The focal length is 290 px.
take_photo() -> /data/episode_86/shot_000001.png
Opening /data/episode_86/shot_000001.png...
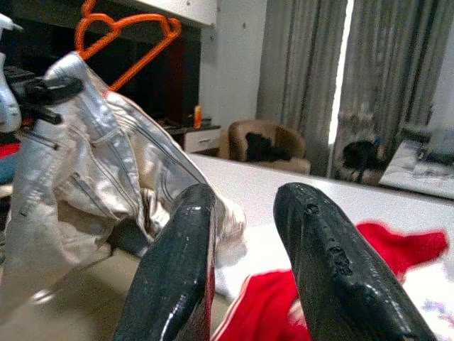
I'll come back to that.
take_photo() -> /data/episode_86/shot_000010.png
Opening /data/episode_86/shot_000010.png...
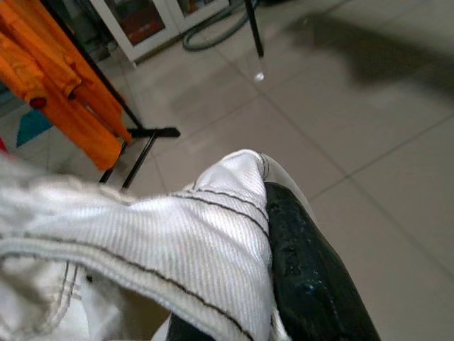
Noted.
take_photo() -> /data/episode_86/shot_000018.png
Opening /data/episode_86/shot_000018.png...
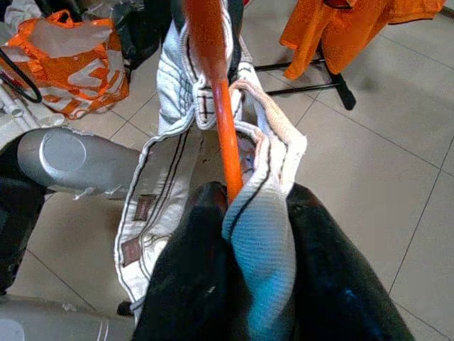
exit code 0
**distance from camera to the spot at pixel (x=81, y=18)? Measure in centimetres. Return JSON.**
{"answer_cm": 105.9}

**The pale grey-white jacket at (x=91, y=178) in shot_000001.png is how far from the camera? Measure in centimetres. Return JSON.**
{"answer_cm": 43.4}

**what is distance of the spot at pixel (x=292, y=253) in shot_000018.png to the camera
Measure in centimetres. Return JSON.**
{"answer_cm": 6.0}

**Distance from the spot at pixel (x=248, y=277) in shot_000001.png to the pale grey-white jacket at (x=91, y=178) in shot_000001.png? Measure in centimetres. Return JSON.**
{"answer_cm": 28.7}

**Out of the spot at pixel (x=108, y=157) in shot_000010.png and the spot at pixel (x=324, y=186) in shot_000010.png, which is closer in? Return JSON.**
{"answer": "spot at pixel (x=324, y=186) in shot_000010.png"}

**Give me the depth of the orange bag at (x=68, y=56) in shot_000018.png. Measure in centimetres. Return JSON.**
{"answer_cm": 89.1}

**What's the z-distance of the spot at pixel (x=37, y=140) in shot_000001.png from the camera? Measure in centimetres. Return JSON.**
{"answer_cm": 36.0}

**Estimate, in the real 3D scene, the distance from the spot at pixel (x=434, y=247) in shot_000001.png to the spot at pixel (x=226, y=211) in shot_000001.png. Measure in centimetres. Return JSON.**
{"answer_cm": 34.1}

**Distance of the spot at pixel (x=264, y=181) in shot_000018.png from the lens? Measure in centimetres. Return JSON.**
{"answer_cm": 6.7}

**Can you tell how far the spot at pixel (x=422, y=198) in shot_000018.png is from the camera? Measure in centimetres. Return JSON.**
{"answer_cm": 97.0}

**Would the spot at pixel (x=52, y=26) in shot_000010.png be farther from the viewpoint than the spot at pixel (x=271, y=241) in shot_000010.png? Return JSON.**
{"answer": true}

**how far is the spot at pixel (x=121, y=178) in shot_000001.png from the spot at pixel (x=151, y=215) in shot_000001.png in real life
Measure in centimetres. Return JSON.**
{"answer_cm": 8.1}

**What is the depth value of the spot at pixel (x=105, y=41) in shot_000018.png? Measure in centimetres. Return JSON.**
{"answer_cm": 91.5}

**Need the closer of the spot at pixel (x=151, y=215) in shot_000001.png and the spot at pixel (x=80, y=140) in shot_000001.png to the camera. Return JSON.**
{"answer": "spot at pixel (x=80, y=140) in shot_000001.png"}

